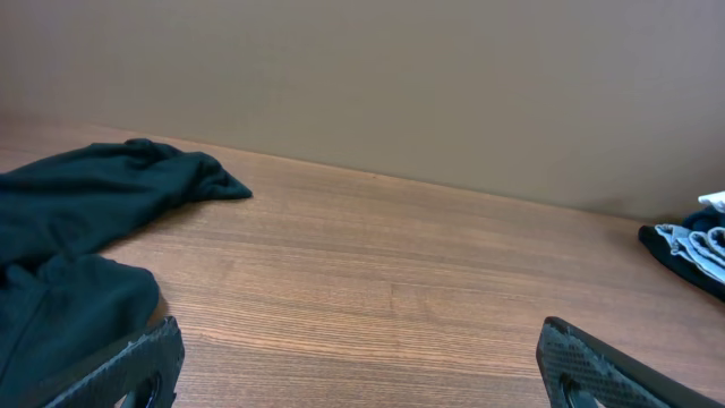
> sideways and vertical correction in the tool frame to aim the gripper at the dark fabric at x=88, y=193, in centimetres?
left by 27.3 / down by 7.7
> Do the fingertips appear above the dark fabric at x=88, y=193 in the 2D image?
no
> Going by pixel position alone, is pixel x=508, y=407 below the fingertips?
yes
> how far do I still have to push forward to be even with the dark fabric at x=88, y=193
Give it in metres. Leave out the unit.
0.260
